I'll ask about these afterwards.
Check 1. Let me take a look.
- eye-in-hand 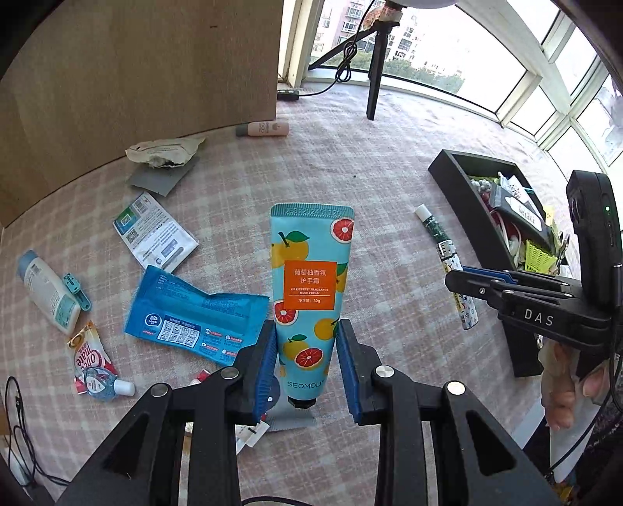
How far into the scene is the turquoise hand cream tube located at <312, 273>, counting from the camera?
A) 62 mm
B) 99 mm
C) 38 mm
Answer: B)
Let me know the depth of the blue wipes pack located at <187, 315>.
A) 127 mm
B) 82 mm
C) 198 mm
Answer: C)
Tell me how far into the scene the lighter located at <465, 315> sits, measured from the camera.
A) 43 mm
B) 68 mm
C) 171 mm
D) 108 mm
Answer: C)
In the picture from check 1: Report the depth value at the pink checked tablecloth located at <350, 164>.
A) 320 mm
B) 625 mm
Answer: A)
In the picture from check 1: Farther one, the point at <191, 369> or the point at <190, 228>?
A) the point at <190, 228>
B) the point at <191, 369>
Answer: A)
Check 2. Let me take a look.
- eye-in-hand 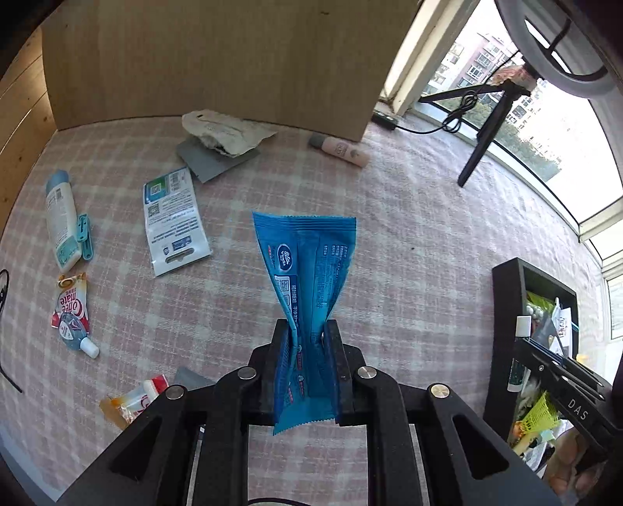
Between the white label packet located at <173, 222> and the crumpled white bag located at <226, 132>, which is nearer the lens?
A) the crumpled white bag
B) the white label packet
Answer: B)
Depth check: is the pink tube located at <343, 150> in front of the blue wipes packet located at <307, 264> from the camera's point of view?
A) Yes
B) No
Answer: B)
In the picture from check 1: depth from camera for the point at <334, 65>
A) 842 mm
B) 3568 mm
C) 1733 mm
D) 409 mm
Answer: D)
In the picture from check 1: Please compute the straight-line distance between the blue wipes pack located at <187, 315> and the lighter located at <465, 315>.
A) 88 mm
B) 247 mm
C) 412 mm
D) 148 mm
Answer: B)
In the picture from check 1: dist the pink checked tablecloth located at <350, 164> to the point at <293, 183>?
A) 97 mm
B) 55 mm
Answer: A)
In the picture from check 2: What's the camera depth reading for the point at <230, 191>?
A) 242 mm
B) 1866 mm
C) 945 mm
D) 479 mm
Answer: A)
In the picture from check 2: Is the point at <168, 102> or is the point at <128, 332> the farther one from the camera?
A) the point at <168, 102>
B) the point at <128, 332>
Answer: A)
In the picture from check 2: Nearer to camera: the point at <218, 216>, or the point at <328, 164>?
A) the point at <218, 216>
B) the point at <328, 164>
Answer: A)
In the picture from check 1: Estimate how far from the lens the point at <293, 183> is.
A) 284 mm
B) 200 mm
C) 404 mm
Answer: A)
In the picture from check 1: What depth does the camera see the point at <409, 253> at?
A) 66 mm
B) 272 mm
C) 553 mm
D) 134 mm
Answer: B)
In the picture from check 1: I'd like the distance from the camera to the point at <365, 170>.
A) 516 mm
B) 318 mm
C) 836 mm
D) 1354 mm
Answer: B)
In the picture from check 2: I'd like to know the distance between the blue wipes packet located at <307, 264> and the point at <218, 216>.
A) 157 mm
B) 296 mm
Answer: A)
